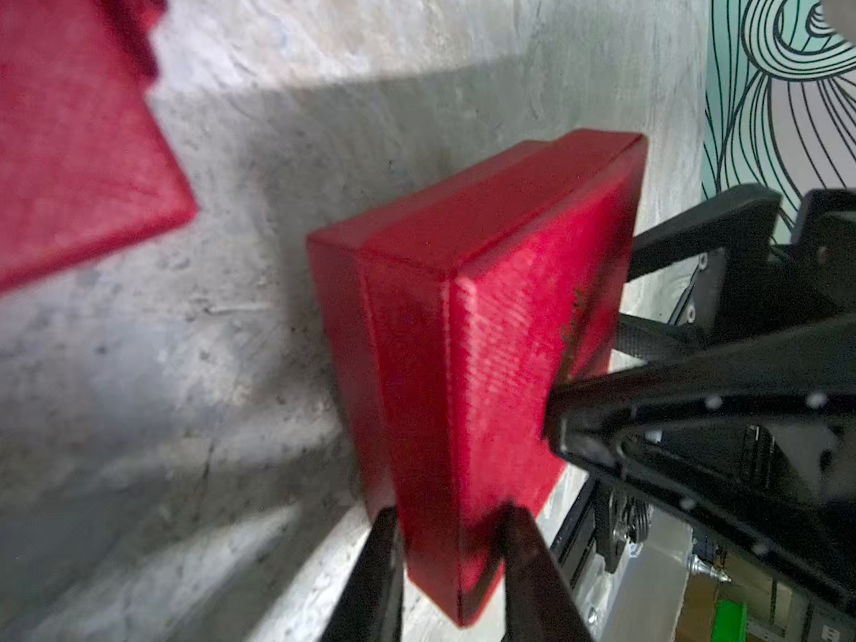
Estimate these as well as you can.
I want to point straight at the red box at (x=470, y=282). In my camera view, up or down?
a: down b: up
b

